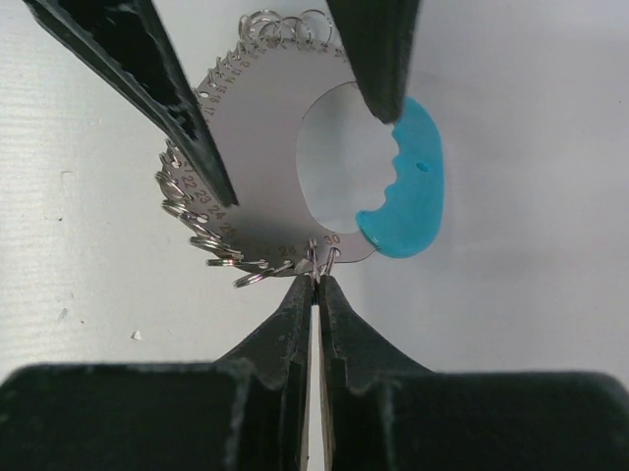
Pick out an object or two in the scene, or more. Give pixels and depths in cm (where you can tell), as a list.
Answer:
- keyring (262, 129)
- glossy blue plastic segment (408, 191): 17.7 cm

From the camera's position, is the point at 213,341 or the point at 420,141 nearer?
the point at 420,141

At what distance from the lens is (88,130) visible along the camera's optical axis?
22.7 cm

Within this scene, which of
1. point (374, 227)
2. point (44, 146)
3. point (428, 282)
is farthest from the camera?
point (428, 282)

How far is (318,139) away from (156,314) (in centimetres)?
13.9

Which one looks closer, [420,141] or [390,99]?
[390,99]

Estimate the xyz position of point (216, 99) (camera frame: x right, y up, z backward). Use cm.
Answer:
(-4.0, 5.5, -17.2)

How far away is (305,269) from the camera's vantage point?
0.152 m

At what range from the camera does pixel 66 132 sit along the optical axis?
0.225 meters

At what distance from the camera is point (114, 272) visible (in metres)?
0.233

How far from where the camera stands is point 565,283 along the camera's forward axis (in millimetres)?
301

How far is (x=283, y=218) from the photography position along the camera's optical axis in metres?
0.159

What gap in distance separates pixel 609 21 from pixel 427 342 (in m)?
0.270

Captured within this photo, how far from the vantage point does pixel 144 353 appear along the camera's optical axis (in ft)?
0.780

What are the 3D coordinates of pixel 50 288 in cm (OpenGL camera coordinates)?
(-14.1, -2.9, -22.6)

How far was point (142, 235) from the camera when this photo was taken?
0.235m

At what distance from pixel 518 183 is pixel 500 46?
3.68 inches
